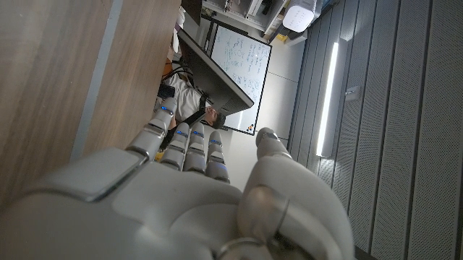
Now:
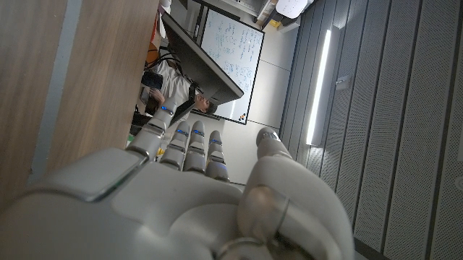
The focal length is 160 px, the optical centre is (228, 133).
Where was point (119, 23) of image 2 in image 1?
[144, 38]
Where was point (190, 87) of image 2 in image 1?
[201, 98]
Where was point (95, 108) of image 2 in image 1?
[120, 114]
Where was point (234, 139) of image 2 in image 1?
[243, 148]
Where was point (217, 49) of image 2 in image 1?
[225, 62]
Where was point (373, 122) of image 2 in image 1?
[387, 133]
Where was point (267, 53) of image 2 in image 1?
[274, 66]
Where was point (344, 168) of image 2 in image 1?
[358, 181]
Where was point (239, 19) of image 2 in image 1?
[247, 34]
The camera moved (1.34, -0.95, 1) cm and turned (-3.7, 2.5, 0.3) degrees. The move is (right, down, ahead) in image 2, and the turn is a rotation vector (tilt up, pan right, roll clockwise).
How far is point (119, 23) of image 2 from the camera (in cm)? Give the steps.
Same point in image 1: (144, 38)
Lens distortion: small, but non-square pixels can throw off triangulation
Estimated depth ~ 26.7 cm
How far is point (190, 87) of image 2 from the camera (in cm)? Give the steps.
Same point in image 1: (201, 98)
Lens distortion: small
Without the rotation = (201, 98) rotated by (3.7, -2.5, -0.3) degrees = (193, 87)
Disparity in x = 193 - 190 = 3 px, too small to triangulate
Estimated depth ~ 83.2 cm
